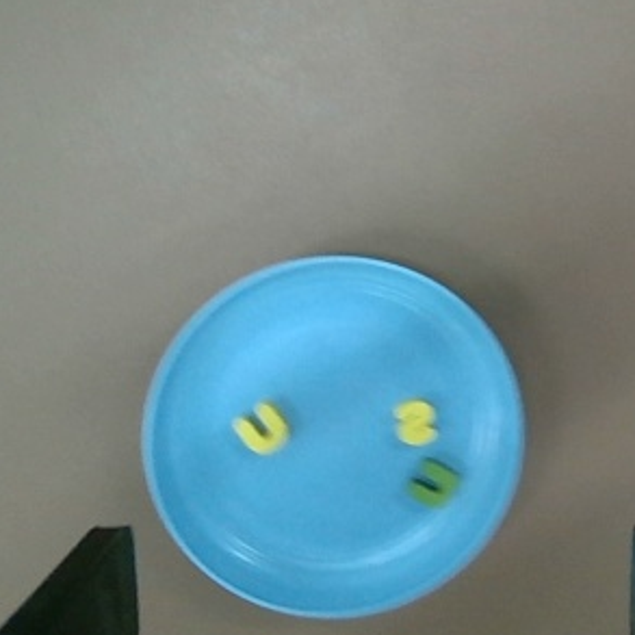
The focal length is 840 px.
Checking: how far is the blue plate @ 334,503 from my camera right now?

46.5 cm

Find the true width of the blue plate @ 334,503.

20.0 cm

